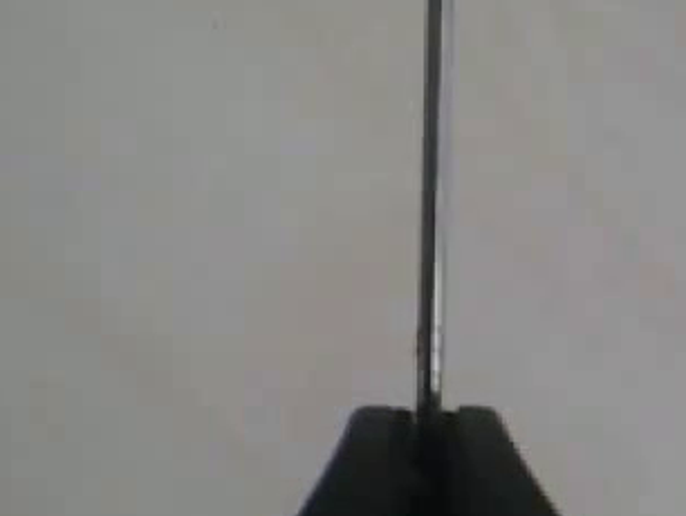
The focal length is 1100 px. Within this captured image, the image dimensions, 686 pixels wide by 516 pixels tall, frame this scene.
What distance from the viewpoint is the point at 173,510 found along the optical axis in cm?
25.8

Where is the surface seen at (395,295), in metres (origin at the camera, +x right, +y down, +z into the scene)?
(0.012, 0.008, 0.253)

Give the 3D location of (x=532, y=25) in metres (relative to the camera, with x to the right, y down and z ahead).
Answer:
(0.043, -0.053, 0.245)

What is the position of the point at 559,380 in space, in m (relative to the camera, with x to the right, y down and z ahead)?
(0.050, 0.028, 0.256)

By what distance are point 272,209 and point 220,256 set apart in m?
0.02

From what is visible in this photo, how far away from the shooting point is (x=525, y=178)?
0.820ft

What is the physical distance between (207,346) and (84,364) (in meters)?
0.03

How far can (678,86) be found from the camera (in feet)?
0.81

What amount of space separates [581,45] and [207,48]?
0.08m

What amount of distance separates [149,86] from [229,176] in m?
0.03

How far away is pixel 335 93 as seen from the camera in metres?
0.25

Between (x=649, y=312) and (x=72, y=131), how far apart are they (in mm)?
137

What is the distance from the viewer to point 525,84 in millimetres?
247

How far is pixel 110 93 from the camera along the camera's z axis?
9.66 inches

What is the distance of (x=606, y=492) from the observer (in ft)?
0.85

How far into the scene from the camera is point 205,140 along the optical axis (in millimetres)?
247

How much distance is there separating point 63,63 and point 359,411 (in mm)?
101

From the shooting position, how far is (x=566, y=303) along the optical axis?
0.25 meters
